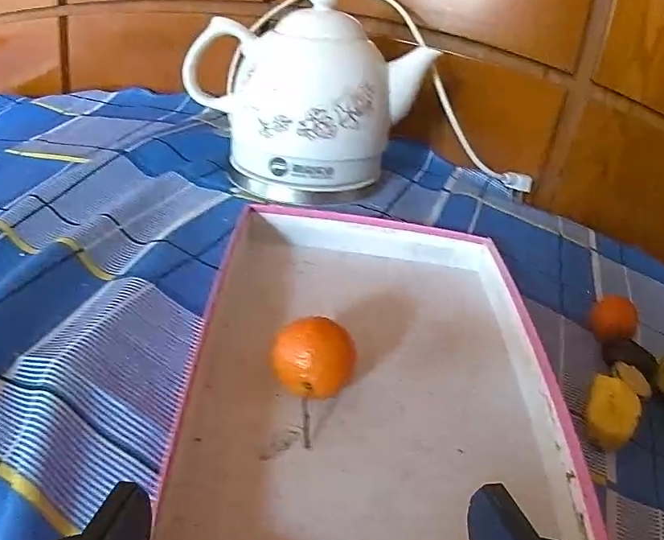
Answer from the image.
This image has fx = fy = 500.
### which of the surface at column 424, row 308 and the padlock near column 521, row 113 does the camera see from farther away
This photo doesn't show any padlock.

### does the surface at column 319, row 141 sit further than 30 in away from the lens
(yes/no)
no

### Is a white ceramic kettle visible? (yes/no)
yes

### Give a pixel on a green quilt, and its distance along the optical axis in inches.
I'd need a view that shows the green quilt, and this one doesn't.

### Estimate the camera's range to the shallow pink-rimmed tray near column 533, row 352. Answer in inches.
approximately 10.7 in

